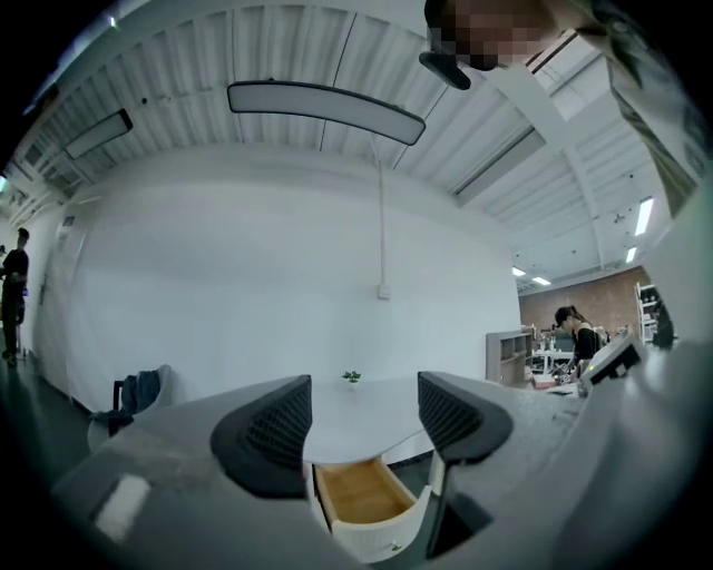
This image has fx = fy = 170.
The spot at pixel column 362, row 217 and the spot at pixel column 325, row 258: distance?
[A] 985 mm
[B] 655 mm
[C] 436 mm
C
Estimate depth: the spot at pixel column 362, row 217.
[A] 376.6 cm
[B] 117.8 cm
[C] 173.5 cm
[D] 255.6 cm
B
